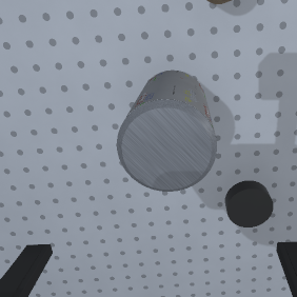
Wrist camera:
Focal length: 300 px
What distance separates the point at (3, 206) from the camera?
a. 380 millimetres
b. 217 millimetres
a
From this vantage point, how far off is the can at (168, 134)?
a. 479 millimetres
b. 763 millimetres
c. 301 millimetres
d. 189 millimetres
d
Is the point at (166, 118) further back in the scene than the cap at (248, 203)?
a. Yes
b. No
b
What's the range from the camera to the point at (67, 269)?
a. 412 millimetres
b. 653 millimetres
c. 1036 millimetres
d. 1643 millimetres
a
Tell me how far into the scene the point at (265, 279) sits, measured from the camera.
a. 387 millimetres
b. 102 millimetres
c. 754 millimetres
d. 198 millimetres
a
